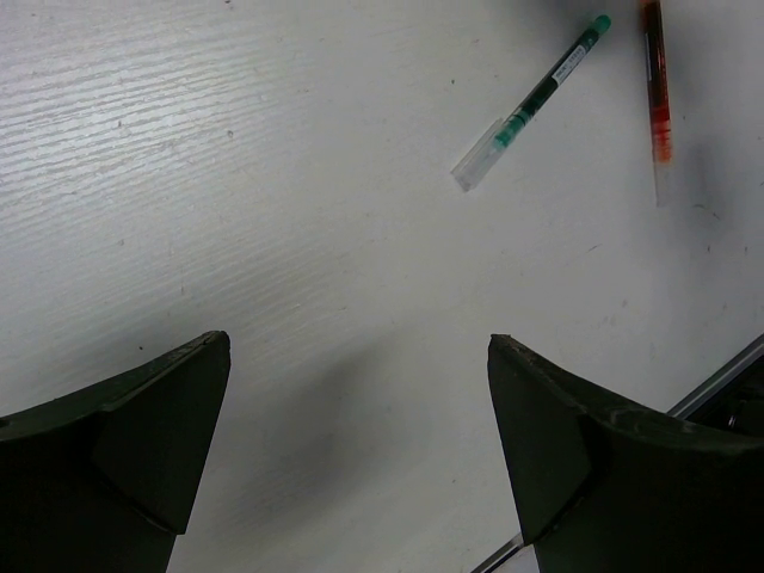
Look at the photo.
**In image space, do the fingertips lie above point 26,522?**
yes

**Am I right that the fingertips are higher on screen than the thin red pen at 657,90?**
no

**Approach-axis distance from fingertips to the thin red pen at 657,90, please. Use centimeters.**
21.7

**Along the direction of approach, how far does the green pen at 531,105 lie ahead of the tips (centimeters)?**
16.6

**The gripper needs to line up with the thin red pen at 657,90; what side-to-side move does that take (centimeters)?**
right by 19.2

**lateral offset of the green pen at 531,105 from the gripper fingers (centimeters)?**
right by 9.3

